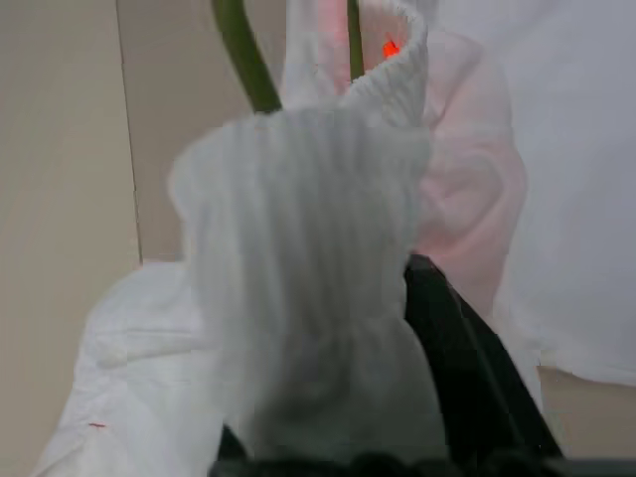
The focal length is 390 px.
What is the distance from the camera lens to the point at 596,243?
0.581ft

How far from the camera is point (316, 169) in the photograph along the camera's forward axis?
0.068 meters

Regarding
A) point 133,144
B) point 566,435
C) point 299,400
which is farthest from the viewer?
point 133,144

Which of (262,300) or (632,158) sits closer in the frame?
(262,300)

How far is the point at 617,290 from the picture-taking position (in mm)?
169

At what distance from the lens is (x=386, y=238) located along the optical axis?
2.86 inches

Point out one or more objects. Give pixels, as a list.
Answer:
- green wire [243,60]
- ribbed band [308,247]

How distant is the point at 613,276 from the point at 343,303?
16.3 centimetres

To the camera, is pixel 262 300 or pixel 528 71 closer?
pixel 262 300

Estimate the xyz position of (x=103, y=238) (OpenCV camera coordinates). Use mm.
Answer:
(-175, -1, 323)

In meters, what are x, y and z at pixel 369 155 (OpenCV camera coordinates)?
(0.010, -0.015, 0.072)

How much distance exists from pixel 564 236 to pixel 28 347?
1.259ft

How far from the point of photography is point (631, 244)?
17.3cm

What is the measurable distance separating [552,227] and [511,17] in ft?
0.411

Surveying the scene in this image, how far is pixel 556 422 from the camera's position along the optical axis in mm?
164

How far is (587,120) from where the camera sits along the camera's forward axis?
0.637ft

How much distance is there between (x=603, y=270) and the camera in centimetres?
17.3
